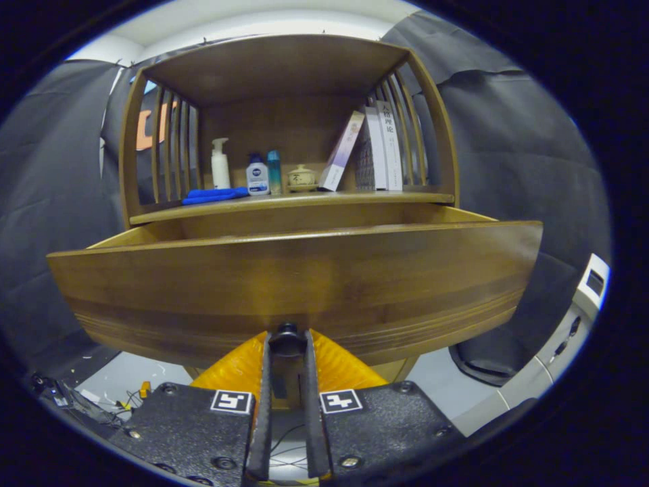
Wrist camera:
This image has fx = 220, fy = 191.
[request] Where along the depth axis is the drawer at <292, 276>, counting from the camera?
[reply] Approximately 134 millimetres.
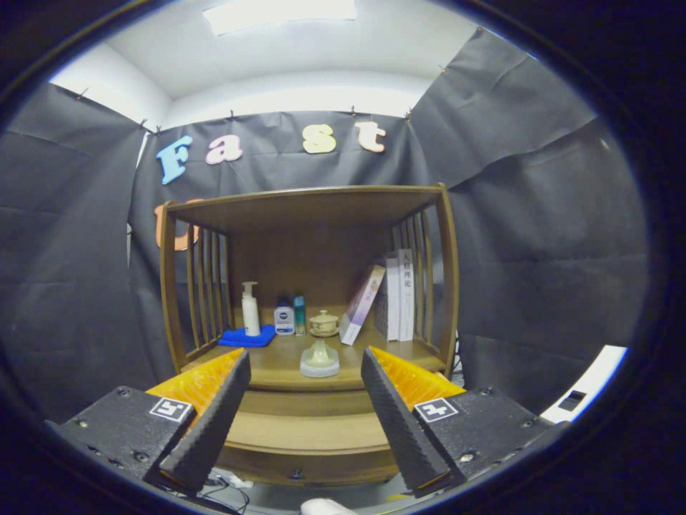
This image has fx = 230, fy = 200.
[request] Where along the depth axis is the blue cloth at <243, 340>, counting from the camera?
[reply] Approximately 535 millimetres.
